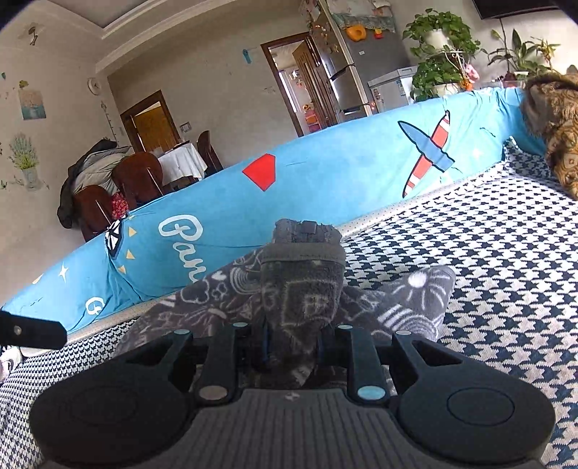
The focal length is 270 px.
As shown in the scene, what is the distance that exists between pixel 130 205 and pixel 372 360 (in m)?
1.866

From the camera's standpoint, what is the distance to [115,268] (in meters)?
0.458

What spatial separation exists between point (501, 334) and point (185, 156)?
2023mm

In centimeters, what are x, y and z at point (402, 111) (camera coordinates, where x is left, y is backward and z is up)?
(-20.9, -42.5, 26.0)

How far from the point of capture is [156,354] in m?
0.075

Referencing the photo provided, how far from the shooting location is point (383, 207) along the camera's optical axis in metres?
0.438

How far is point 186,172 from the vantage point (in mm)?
1813

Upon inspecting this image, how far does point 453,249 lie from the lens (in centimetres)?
28.8

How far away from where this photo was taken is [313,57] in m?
3.455

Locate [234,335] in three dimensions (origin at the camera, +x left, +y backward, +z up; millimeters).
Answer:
(19, -88, -29)

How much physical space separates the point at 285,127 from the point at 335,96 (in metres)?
1.579

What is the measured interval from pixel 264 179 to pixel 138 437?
0.431 m

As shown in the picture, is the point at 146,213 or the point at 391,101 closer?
the point at 146,213

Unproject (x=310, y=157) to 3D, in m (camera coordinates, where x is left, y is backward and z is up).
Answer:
(-0.032, -0.433, 0.156)

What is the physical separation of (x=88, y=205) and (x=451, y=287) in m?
1.930

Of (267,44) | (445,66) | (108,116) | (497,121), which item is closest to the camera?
(497,121)

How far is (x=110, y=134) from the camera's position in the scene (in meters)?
2.296

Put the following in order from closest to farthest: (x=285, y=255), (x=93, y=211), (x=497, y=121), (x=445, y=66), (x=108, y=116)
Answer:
(x=285, y=255) → (x=497, y=121) → (x=445, y=66) → (x=93, y=211) → (x=108, y=116)

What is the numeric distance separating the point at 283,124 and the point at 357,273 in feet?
13.069

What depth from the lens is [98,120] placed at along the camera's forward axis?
6.787 feet

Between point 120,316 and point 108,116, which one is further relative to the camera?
point 108,116

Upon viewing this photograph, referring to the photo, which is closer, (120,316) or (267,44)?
(120,316)

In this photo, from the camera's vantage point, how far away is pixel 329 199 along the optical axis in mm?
440
